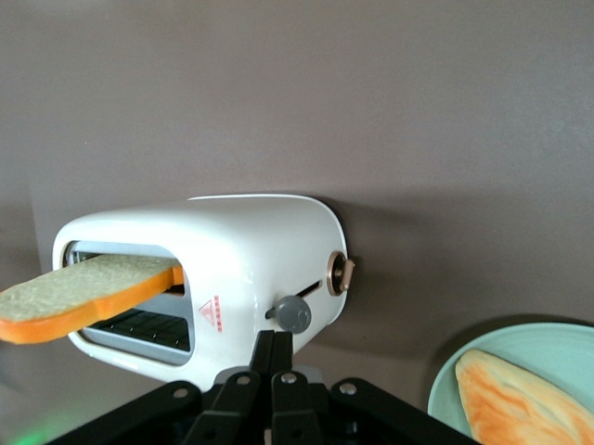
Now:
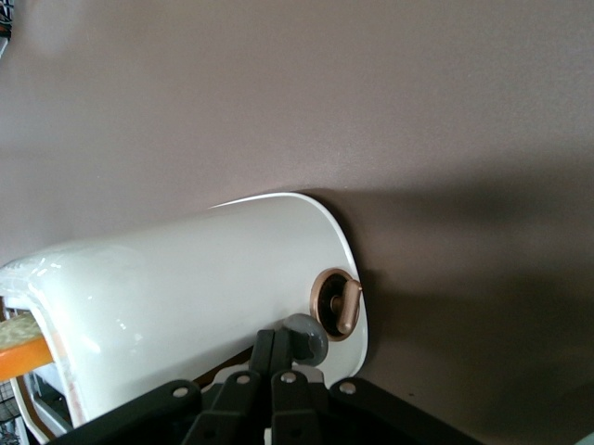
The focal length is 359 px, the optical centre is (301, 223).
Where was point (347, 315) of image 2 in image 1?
[346, 280]
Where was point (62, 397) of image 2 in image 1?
[118, 325]
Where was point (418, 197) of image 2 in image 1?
[392, 215]
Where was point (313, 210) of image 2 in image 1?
[325, 212]
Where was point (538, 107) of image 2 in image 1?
[466, 179]
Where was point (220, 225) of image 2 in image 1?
[282, 215]
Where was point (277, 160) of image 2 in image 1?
[294, 171]
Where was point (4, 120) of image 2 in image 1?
out of view
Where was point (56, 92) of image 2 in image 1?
[43, 48]
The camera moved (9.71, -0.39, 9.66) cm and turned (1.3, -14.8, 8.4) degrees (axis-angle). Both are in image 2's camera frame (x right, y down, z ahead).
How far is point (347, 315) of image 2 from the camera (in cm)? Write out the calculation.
Match in image 1: (346, 280)
Lens distortion: small
Without the rotation = (346, 280) rotated by (-1.3, 14.8, -8.4) degrees = (455, 278)
Shift in x = 455 - 347 = 108 px
Pixels from centre = 455 - 301 = 154 px
Depth = (focal length * move right - pixels from centre * move ahead) / shift = (359 * 9.71 - 154 * 9.66) / 108 = (3485.89 - 1487.64) / 108 = 1998.25 / 108 = 18.5 cm
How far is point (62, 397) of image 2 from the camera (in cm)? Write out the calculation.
Match in image 1: (118, 325)
Lens distortion: small
Without the rotation = (118, 325) rotated by (-1.3, 14.8, -8.4) degrees = (238, 342)
Shift in x = 238 - 62 = 176 px
Pixels from centre = 238 - 301 = -63 px
Depth = (focal length * move right - pixels from centre * move ahead) / shift = (359 * 9.71 - (-63) * 9.66) / 176 = (3485.89 - (-608.58)) / 176 = 4094.47 / 176 = 23.3 cm
